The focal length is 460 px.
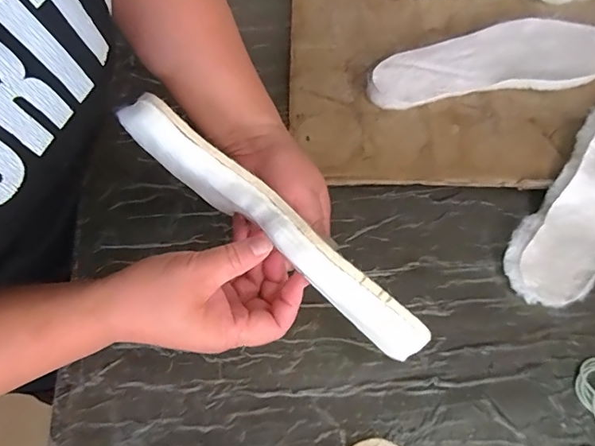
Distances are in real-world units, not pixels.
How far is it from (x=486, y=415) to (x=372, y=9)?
472mm

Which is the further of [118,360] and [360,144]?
[360,144]

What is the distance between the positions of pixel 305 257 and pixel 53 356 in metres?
0.166

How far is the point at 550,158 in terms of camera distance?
49.0 centimetres

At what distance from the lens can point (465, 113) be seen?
51.3cm

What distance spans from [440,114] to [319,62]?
151mm

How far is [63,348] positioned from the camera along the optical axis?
27.2 centimetres

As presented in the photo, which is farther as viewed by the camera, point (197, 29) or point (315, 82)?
point (315, 82)

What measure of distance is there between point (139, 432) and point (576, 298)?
1.266 ft

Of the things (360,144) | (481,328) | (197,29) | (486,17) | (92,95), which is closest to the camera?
(92,95)

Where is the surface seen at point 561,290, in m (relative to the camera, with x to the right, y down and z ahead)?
(0.233, 0.060, 0.422)

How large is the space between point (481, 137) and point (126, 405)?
42.7 centimetres

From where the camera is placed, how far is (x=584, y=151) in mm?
463

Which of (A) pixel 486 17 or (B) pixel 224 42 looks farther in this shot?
(A) pixel 486 17

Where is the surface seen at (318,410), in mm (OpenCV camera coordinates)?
(17, 154, 380)

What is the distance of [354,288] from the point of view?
30.1cm

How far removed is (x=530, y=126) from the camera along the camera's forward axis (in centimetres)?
50.8

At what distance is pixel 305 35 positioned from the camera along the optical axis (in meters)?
0.569

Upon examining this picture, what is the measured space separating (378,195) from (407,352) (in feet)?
0.648

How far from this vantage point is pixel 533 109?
20.56 inches

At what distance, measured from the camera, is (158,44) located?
0.365 metres

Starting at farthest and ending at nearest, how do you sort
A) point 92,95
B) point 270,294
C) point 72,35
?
1. point 270,294
2. point 92,95
3. point 72,35

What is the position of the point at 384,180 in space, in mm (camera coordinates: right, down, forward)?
(88, -42, 474)
